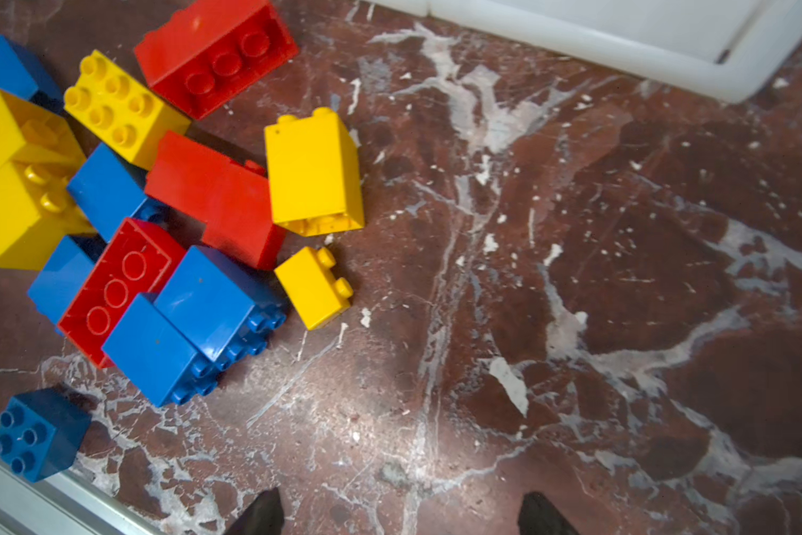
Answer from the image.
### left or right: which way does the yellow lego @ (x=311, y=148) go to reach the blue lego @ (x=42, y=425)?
left

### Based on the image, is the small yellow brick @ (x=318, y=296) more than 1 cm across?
yes

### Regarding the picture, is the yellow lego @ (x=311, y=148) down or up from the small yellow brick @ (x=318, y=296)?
up

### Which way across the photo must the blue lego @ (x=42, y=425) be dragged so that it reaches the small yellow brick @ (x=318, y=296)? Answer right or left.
right

